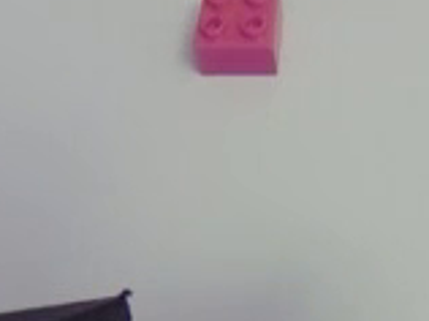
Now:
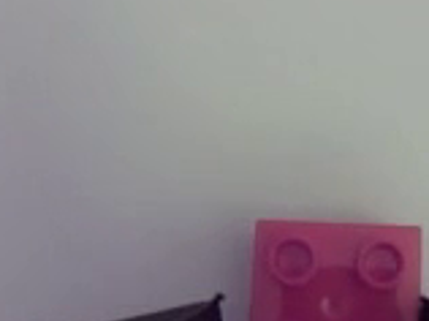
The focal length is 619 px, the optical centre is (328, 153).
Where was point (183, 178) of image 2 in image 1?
[173, 0]
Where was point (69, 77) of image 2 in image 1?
out of view
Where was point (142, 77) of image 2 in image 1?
out of view
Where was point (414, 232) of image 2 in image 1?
out of view
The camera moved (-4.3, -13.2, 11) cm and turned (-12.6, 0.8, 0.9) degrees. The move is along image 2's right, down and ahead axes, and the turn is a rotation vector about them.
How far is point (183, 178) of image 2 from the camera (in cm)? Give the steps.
Match in image 1: (173, 0)
Lens distortion: too large to triangulate
Depth ≈ 13.8 cm
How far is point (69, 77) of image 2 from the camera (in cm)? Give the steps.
Match in image 1: out of view, so can't triangulate
Depth ≈ 14.5 cm
